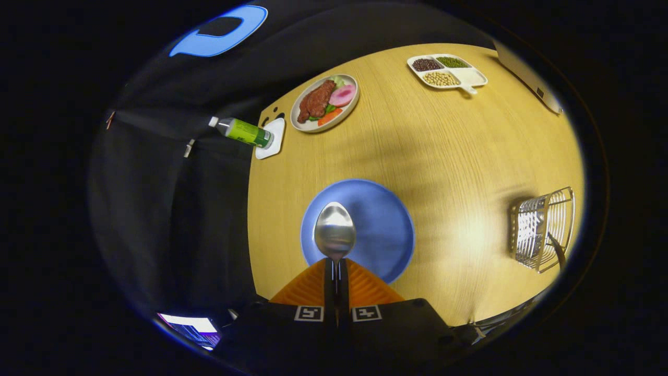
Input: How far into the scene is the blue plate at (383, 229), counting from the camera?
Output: 10.0 inches
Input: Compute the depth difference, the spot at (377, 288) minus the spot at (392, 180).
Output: -7.0 inches
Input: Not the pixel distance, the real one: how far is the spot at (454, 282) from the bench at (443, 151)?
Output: 9.1 inches
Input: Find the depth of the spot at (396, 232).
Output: 9.4 inches
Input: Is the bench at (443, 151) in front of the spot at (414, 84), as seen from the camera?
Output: Yes
